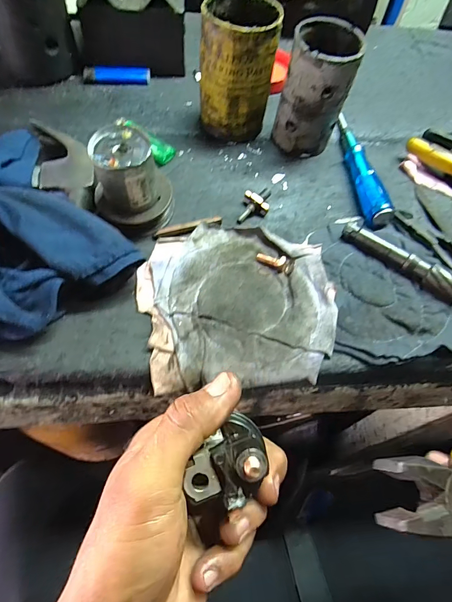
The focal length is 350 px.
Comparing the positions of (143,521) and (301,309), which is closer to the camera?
(143,521)

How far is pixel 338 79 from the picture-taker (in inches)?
13.06

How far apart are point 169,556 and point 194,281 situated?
20.4 centimetres

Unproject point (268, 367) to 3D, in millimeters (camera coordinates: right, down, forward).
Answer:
(34, 52, 277)

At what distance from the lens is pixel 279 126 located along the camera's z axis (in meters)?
0.395

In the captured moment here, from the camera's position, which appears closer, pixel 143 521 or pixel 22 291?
pixel 143 521

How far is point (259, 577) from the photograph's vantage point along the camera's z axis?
15.39 inches

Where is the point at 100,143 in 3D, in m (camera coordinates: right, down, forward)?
(-0.105, -0.132, 0.295)

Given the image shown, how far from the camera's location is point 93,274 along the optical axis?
27.7 centimetres

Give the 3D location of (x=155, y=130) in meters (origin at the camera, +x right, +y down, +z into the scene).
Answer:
(-0.083, -0.200, 0.413)

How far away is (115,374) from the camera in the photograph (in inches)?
10.87

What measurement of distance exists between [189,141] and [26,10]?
0.699 ft

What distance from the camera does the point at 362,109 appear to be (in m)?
0.460

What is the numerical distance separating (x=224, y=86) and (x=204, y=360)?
27.5 cm

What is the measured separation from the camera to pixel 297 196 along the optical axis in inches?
14.99

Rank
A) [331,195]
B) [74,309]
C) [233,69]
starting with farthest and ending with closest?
[331,195], [233,69], [74,309]

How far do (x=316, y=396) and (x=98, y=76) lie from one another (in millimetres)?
457

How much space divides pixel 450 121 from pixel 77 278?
490 millimetres

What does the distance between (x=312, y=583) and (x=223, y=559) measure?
0.280 m

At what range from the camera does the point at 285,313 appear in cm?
29.7

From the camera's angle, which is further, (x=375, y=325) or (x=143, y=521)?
(x=375, y=325)

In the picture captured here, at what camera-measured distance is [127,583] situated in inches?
5.66

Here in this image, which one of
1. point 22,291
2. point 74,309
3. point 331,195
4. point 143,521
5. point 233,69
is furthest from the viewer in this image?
point 331,195
